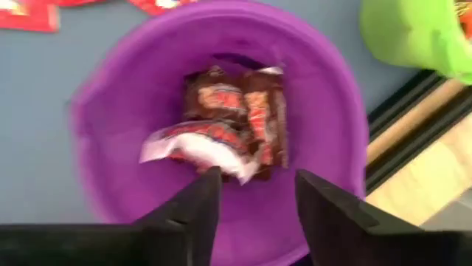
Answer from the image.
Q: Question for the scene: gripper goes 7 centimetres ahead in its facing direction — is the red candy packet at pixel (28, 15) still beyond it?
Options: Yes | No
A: Yes
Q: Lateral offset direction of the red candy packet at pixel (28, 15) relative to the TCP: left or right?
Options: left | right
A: left
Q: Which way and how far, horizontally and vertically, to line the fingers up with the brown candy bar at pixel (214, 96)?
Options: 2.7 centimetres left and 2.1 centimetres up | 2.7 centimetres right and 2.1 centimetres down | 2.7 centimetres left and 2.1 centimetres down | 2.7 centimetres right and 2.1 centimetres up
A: 2.7 centimetres left and 2.1 centimetres up
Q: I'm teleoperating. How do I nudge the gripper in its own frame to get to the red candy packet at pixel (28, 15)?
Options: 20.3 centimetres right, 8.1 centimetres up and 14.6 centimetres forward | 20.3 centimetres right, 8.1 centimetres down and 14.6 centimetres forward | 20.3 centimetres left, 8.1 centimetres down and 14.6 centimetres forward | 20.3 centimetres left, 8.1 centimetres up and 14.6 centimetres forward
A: 20.3 centimetres left, 8.1 centimetres up and 14.6 centimetres forward
